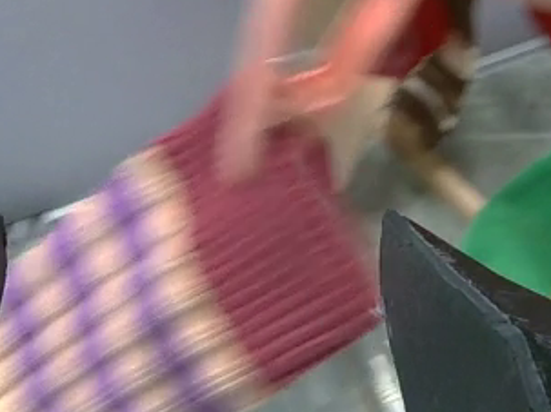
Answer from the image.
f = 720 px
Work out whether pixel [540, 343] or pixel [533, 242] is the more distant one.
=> pixel [533, 242]
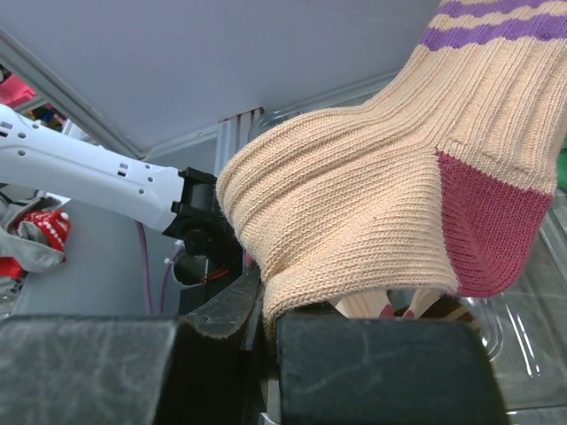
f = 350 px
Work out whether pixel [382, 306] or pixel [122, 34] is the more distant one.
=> pixel [122, 34]
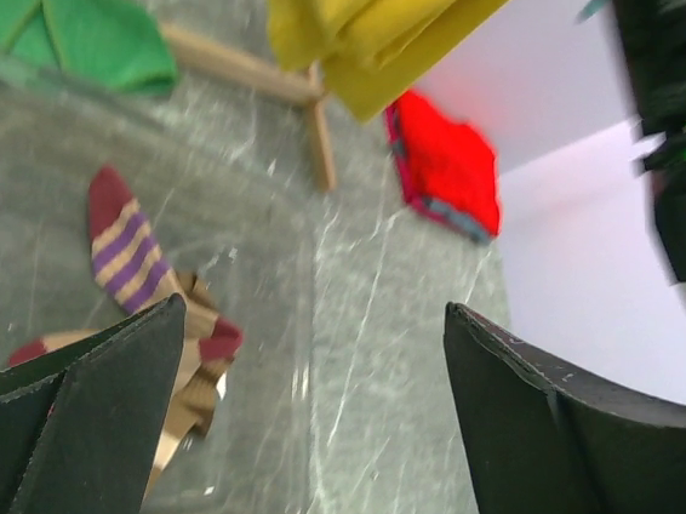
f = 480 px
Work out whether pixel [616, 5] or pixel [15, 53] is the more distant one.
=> pixel [15, 53]
